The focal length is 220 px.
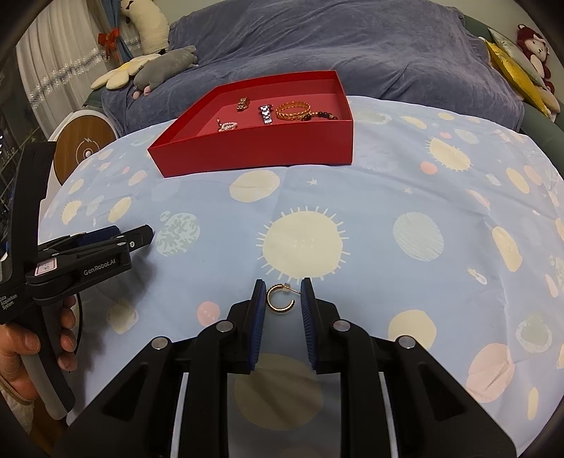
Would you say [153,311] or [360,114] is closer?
[153,311]

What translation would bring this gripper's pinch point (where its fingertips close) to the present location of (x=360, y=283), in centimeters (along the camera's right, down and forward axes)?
(5.1, 0.0, 0.6)

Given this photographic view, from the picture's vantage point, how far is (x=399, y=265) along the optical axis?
0.450 ft

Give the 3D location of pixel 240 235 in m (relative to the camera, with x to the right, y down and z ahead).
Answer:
(-0.034, 0.005, 0.175)

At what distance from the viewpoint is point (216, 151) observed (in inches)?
8.47

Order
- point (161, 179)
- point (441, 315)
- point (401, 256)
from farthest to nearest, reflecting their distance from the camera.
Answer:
point (161, 179)
point (401, 256)
point (441, 315)

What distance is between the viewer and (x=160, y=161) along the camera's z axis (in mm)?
232

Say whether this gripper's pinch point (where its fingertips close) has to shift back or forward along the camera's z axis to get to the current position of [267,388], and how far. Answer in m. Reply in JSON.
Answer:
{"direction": "back", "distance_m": 0.028}

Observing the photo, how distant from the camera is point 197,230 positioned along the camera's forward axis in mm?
187

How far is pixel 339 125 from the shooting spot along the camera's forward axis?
17.4cm

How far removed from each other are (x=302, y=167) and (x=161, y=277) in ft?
0.56

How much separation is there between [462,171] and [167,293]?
0.33 metres

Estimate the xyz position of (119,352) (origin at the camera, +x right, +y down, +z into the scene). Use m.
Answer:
(-0.135, 0.103, 0.119)

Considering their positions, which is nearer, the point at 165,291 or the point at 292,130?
the point at 165,291

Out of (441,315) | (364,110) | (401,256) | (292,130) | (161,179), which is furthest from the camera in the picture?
(364,110)

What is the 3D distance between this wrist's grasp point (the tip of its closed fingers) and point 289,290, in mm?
13

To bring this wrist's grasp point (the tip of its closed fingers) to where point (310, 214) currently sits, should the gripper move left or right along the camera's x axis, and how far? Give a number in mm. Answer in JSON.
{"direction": "right", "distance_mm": 22}

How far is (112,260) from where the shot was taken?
0.11 metres

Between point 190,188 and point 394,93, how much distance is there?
2.581ft

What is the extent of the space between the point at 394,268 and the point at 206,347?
0.13 m

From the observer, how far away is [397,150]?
0.21 m

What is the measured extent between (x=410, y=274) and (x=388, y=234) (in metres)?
0.04

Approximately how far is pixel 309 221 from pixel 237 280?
0.07m

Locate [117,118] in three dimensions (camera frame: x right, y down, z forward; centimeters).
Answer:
(-95.5, -63.9, 86.3)

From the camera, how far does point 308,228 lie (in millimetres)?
169

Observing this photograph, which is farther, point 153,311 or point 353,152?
point 353,152

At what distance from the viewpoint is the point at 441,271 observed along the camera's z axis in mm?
126
